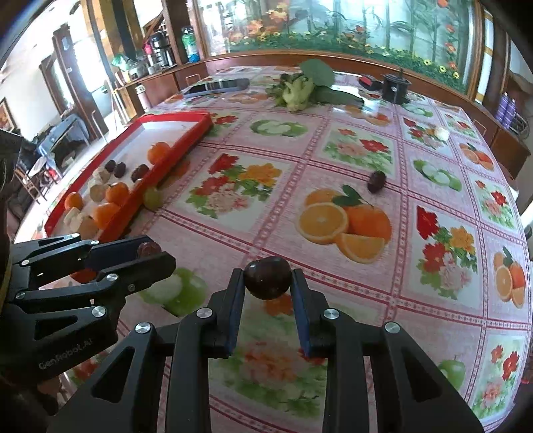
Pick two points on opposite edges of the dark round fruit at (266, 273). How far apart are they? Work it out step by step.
Physical span ≈ 2.5 cm
Edges: (263, 258), (273, 299)
Span in the image = sqrt((273 - 263)^2 + (299 - 258)^2) = 42 px
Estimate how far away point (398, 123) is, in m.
0.28
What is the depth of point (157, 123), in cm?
33.1
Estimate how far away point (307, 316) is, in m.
0.08
